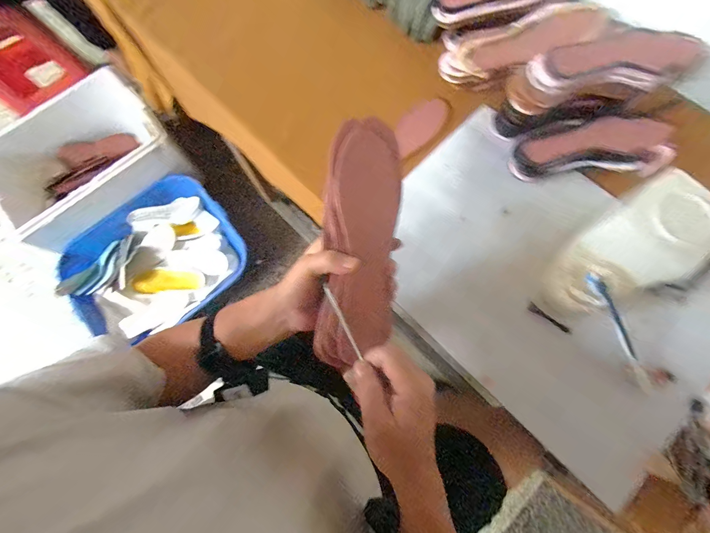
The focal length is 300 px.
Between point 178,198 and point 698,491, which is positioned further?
point 178,198

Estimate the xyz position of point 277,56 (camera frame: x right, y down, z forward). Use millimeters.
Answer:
(-222, -603, 862)

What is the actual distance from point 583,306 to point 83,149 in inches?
66.13

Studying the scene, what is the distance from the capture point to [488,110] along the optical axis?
0.52 metres

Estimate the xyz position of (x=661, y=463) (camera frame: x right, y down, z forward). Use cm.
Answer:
(40.5, 26.0, 39.7)

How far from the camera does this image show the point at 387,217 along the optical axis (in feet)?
1.10

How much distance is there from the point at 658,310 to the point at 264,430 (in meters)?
0.57

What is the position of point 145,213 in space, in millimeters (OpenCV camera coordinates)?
(-787, -200, 1133)

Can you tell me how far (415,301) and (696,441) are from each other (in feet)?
1.32

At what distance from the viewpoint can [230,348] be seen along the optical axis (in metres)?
0.37

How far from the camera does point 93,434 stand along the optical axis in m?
0.24

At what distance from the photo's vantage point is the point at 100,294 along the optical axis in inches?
41.52

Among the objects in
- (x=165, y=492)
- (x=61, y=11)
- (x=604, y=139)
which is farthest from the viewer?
(x=61, y=11)

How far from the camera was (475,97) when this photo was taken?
56.7 cm

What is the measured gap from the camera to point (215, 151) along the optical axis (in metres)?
1.05

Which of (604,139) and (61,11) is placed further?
(61,11)

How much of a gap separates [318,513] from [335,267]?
0.857ft

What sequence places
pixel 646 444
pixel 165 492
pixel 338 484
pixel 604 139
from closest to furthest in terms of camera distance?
pixel 165 492, pixel 338 484, pixel 646 444, pixel 604 139

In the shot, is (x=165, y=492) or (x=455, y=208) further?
(x=455, y=208)

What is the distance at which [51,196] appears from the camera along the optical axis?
3.878 ft

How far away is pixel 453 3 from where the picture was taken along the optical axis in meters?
0.51

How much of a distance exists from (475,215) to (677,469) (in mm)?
425

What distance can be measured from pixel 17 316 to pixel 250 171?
118.0 cm
